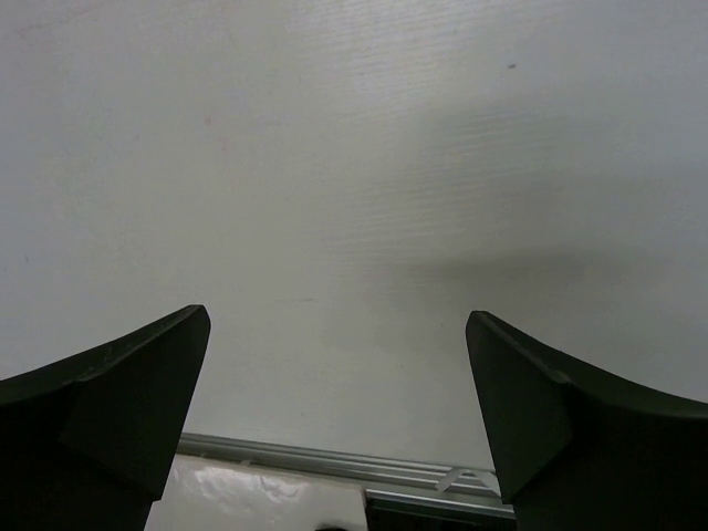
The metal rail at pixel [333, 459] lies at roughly 0.41 metres from the camera.
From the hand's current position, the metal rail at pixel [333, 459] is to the left.
